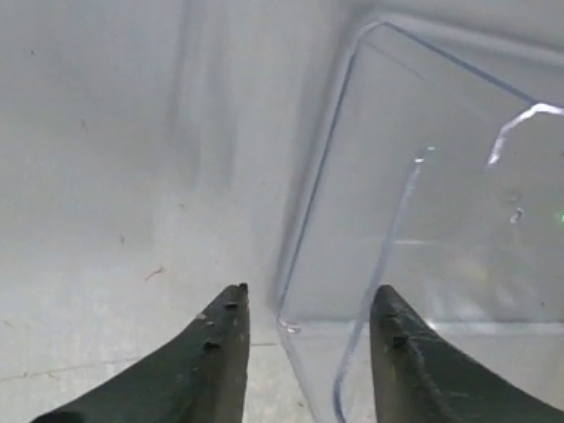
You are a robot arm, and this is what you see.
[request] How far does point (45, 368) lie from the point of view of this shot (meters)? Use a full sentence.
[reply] In camera coordinates, point (45, 368) has a depth of 0.171 meters.
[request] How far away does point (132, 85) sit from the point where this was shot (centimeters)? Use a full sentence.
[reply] Looking through the camera, point (132, 85) is about 14.2 centimeters away.
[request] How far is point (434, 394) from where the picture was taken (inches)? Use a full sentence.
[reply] The estimated depth of point (434, 394) from the camera is 3.2 inches.
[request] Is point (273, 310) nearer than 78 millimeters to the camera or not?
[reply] No.
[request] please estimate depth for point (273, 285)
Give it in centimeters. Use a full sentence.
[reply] In camera coordinates, point (273, 285) has a depth of 17.9 centimeters.
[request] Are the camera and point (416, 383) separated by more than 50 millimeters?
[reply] Yes.
